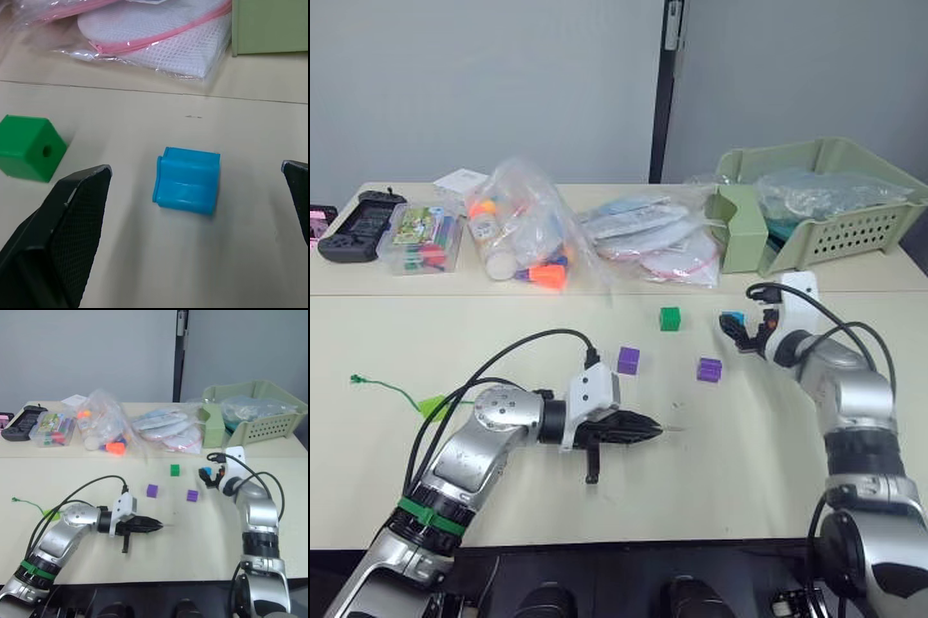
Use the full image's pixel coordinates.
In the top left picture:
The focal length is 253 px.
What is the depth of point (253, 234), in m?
0.125
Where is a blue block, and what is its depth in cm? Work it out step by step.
Pixel: (187, 181)
Edges: (156, 176), (218, 185)
Size in pixels = sqrt((218 - 156)^2 + (185 - 176)^2) = 63 px
Real size ≈ 3.2 cm
Depth = focal length * real size / size in pixels = 253 * 3.2 / 63 = 12.9 cm
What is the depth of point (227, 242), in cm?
12.4
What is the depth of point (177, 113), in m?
0.190
